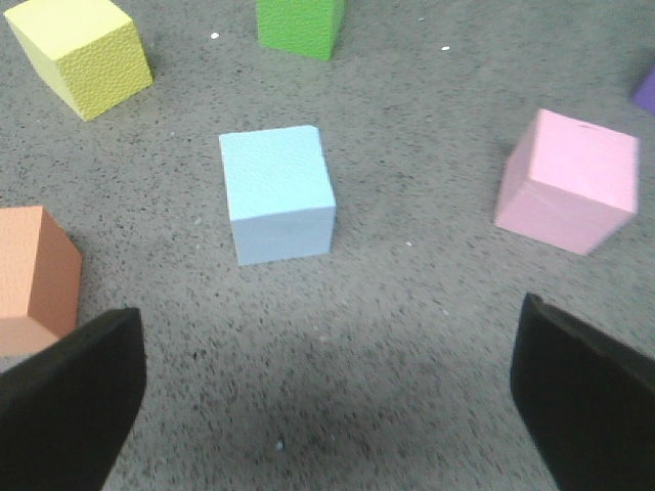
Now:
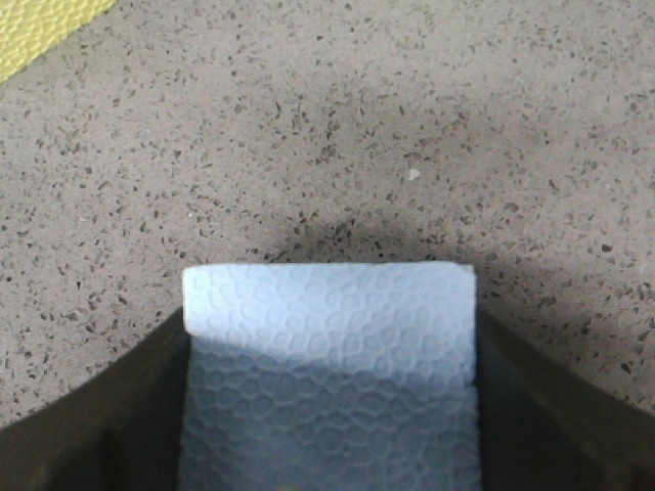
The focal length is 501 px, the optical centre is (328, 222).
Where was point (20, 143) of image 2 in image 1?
[109, 141]
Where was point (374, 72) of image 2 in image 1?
[278, 105]
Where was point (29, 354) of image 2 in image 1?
[123, 226]
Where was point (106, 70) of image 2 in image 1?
[151, 109]
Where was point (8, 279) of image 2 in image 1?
[108, 197]
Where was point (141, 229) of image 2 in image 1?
[175, 171]
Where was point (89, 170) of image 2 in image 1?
[146, 149]
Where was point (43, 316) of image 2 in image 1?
[129, 210]
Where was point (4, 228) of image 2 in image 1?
[104, 176]
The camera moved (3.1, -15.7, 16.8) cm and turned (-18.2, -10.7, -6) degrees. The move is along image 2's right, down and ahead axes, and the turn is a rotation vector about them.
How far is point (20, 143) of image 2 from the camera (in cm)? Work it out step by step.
In image 1: (109, 141)
Lens distortion: small
Corrected for the turn = (109, 141) rotated by (18.2, 10.7, 6) degrees = (214, -46)
Shift in x = 214 - 20 = 194 px
Pixels from centre = 214 - 328 = -114 px
Depth = (focal length × move right - pixels from centre × move ahead) / shift = (501 × 3.1 - (-114) × 16.8) / 194 = (1553.1 - (-1915.2)) / 194 = 3468.3 / 194 = 17.9 cm
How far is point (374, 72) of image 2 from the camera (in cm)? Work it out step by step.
In image 1: (278, 105)
Lens distortion: small
Corrected for the turn = (278, 105) rotated by (18.2, 10.7, 6) degrees = (396, -84)
Shift in y = -84 - 72 = -156 px
Pixels from centre = -84 - 222 = -306 px
Depth = (focal length × move down - pixels from centre × move ahead) / shift = (501 × (-15.7) - (-306) × 16.8) / (-156) = (-7865.7 - (-5140.8)) / (-156) = -2724.9 / (-156) = 17.5 cm
